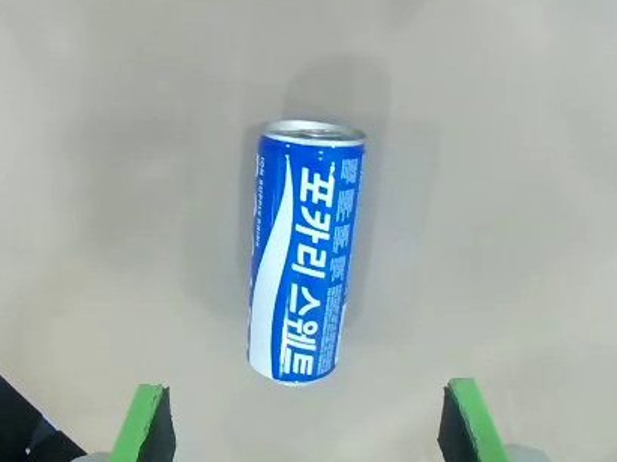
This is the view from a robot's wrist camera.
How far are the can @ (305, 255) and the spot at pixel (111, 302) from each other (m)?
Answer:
Around 0.155 meters
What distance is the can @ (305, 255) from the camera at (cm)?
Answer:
Around 25.4 centimeters
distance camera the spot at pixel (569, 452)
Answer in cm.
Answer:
Around 33.8 centimeters
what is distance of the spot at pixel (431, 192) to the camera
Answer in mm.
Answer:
Around 290 millimeters
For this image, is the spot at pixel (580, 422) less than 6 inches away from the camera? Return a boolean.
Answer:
False
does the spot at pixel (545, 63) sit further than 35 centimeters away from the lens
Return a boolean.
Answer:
False
